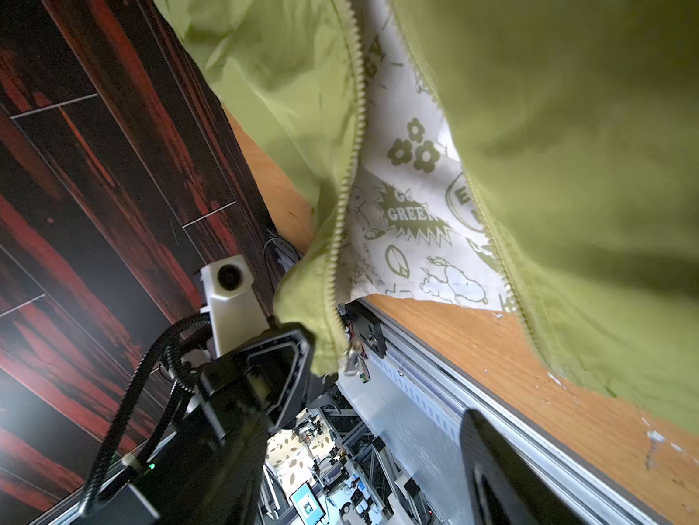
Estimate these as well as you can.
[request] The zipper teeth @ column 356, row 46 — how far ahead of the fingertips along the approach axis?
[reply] approx. 4.1 inches
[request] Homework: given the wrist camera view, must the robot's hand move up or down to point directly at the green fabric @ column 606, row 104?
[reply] up
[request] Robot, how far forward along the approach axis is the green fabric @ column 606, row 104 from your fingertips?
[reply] approx. 0.8 inches
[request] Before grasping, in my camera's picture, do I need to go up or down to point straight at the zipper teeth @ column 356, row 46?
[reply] up
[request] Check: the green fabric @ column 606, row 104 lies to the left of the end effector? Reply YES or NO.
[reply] NO
